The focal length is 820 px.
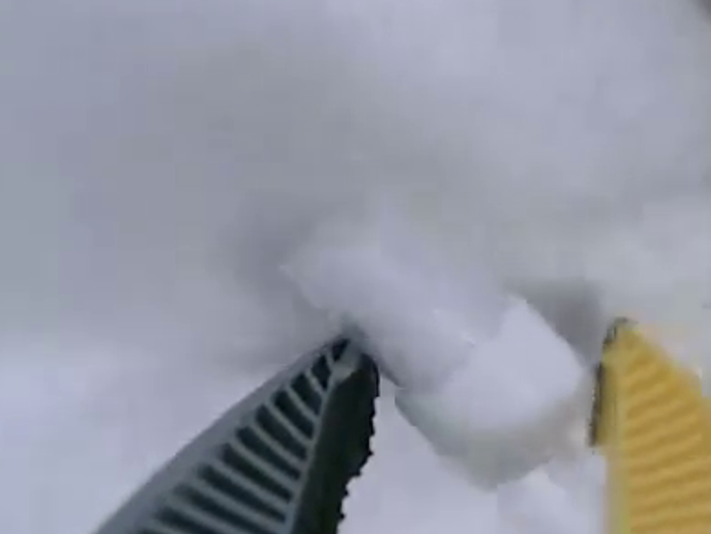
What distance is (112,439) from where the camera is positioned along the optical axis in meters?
0.132

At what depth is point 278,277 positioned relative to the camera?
12.6cm

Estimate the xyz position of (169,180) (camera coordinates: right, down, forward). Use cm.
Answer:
(-2.7, -1.3, 12.1)

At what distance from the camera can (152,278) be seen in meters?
0.125

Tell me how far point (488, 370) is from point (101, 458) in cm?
6.1

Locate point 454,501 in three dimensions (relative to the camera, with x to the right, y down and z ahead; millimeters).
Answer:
(17, 39, 139)

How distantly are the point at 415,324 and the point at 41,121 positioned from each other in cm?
5.9

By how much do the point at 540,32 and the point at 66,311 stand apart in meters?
0.080

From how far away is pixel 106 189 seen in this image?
12.1cm

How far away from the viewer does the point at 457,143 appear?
4.76 inches

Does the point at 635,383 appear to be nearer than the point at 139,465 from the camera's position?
Yes

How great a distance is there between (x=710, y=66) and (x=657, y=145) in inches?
0.55

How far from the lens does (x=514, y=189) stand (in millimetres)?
123

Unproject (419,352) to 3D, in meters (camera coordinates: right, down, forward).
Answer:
(0.009, 0.012, 0.119)

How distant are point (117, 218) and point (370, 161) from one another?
37 mm

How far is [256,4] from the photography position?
0.376ft

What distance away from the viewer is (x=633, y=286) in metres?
0.129

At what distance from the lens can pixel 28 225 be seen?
12.2 cm

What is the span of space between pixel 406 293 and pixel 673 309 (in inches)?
1.80
